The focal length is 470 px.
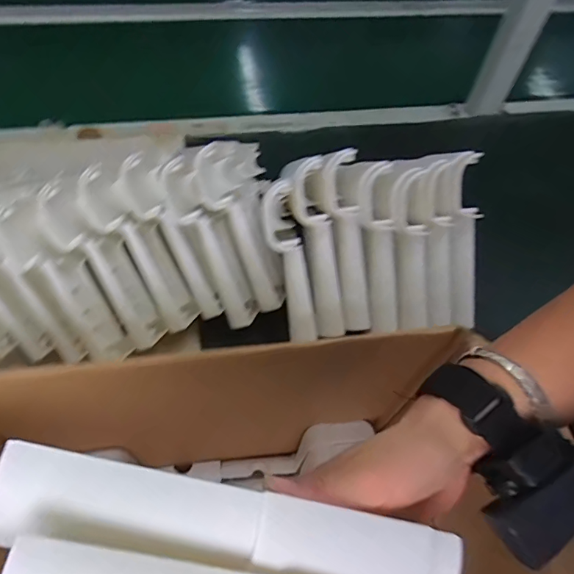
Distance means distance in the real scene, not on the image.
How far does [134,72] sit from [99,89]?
0.300ft

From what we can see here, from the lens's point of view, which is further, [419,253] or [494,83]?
[494,83]

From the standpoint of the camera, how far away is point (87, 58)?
0.98 m

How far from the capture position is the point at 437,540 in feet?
0.71

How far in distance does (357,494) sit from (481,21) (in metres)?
1.12

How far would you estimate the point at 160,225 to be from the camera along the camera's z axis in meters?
0.49

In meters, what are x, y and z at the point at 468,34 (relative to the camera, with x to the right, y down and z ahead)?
(0.403, -0.562, 1.052)

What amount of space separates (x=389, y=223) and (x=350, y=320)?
10.6 centimetres

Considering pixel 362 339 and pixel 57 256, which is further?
pixel 57 256

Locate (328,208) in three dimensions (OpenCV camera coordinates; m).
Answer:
(0.042, -0.078, 0.467)

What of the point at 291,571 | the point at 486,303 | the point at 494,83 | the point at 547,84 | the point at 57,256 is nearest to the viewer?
the point at 291,571

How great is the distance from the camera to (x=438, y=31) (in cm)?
104.1

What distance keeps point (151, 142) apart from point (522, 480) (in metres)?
0.65

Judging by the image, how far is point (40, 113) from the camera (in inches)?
40.93

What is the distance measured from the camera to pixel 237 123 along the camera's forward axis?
0.73 metres

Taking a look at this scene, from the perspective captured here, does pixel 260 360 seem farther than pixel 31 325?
No

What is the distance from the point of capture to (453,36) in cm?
105.8

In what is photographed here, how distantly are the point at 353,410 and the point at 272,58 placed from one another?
972 mm

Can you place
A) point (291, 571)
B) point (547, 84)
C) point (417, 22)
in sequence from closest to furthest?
point (291, 571), point (417, 22), point (547, 84)

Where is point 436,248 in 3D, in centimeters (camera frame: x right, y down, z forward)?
(15.1, -3.9, 47.5)

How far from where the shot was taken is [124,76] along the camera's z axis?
1.01 m

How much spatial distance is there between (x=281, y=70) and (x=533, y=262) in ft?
2.58

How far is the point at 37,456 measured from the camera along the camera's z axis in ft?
0.57
